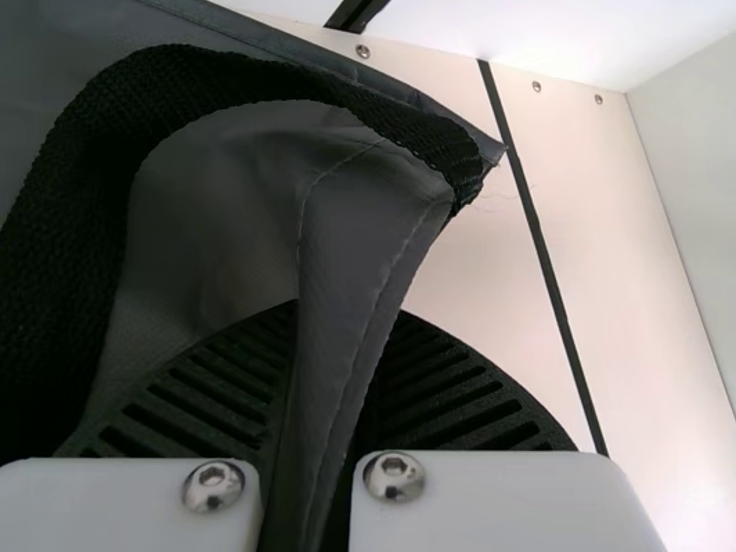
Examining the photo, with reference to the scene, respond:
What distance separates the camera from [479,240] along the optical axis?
0.492 metres

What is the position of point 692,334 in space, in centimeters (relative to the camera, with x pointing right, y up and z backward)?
(41.2, -7.4, -67.6)

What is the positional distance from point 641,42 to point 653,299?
0.303 m

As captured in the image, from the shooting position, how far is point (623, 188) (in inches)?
26.50

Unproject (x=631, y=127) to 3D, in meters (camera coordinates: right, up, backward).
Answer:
(0.363, 0.204, -0.731)

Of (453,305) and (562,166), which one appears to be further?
(562,166)

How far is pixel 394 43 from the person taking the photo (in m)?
0.498

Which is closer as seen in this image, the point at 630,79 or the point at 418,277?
the point at 418,277

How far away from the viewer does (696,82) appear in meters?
0.677

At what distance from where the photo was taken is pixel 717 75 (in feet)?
2.161

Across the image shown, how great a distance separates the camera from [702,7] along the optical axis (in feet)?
1.879

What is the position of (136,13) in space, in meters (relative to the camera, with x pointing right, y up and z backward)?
(-0.139, 0.157, -0.319)

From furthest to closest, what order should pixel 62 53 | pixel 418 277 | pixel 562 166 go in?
pixel 562 166
pixel 418 277
pixel 62 53

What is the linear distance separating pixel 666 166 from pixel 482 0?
0.396 meters

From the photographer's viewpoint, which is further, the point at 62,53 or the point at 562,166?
the point at 562,166

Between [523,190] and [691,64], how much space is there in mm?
343

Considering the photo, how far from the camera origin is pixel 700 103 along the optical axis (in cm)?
67.6

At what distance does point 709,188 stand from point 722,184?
1.6 cm

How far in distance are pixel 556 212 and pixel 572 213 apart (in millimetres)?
28

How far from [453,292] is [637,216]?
1.167 ft

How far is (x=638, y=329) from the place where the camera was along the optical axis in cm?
60.5

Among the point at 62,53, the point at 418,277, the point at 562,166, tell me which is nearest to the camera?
the point at 62,53

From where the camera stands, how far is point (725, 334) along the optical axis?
0.681 metres
